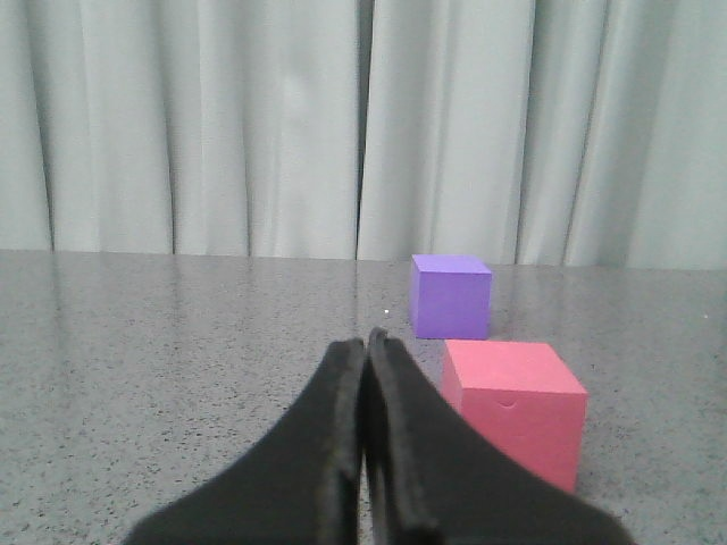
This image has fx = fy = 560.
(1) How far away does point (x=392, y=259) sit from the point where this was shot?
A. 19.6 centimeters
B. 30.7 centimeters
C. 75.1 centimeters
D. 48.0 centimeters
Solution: C
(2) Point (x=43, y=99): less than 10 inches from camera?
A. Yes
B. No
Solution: B
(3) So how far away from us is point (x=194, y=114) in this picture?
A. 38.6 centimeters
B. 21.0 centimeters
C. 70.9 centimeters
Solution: C
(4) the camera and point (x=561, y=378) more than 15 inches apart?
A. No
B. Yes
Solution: A
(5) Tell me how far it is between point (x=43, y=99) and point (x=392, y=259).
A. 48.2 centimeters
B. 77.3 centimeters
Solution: A
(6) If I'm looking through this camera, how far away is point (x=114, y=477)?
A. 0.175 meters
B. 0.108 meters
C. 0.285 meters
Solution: C
